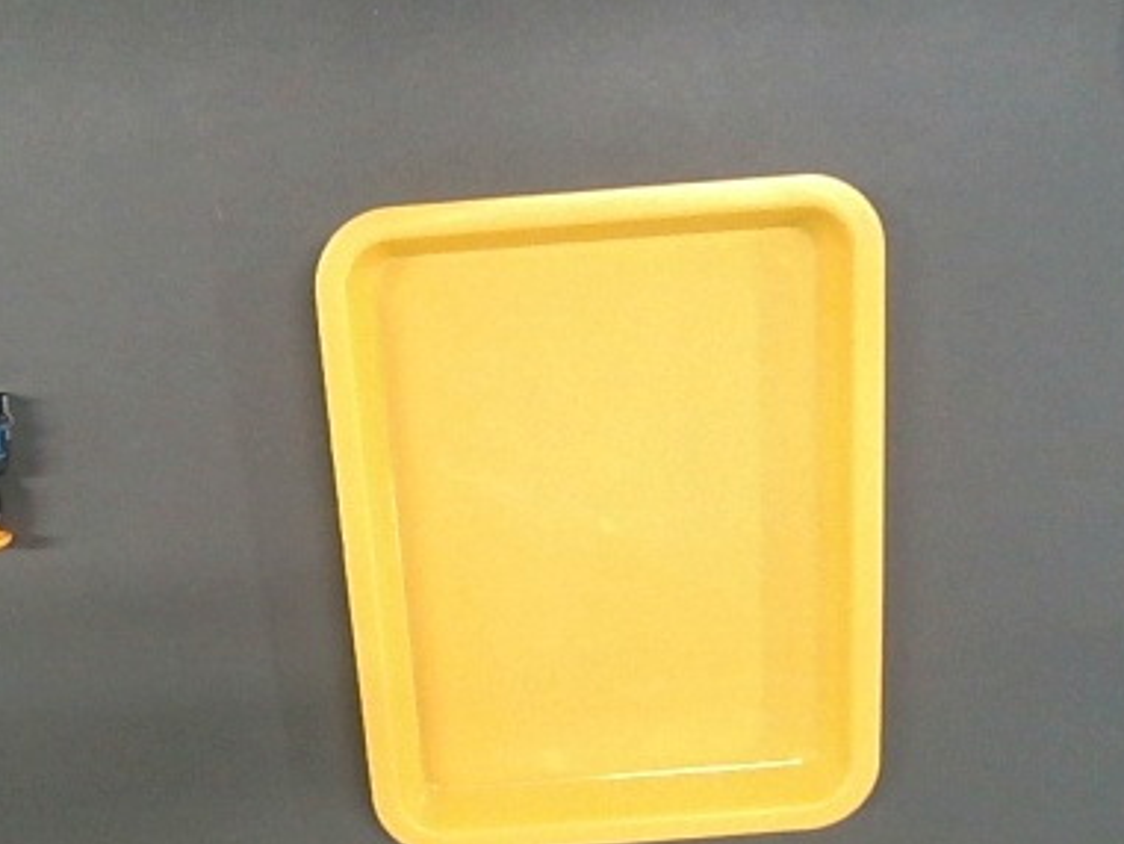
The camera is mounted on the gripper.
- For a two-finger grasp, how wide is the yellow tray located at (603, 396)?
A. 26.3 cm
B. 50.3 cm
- A
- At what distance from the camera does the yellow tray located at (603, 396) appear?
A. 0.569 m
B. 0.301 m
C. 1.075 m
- A
